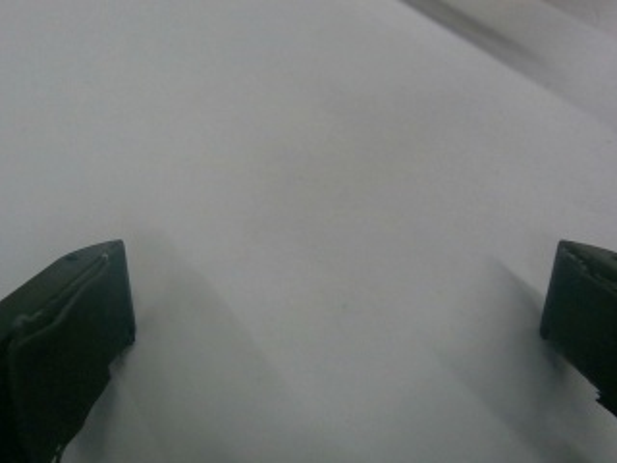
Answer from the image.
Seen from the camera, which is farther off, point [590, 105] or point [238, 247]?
Point [590, 105] is deeper.

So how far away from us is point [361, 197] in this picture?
Close to 12 centimetres.

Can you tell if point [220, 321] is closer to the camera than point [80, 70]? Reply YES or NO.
YES

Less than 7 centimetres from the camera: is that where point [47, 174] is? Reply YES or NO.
NO

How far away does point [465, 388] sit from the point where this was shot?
Roughly 10 centimetres.

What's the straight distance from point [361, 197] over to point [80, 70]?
I get 10 centimetres.

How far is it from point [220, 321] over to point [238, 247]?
Around 2 centimetres.

